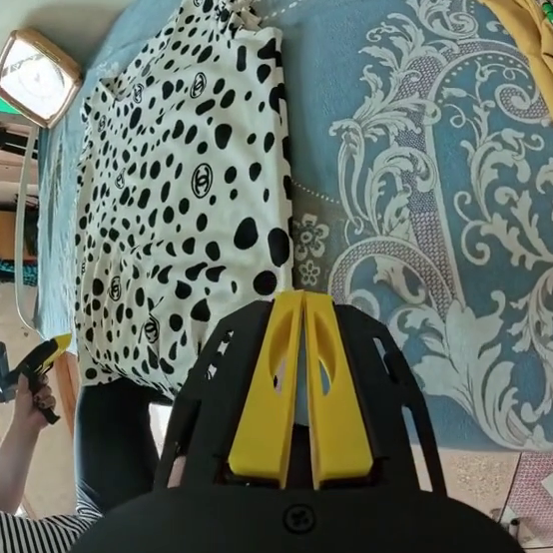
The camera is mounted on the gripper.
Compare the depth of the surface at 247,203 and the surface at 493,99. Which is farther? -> the surface at 247,203
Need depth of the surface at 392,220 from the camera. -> 8 inches
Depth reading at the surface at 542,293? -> 5 inches
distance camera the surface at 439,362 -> 6 inches
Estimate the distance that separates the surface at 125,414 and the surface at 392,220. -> 23 inches
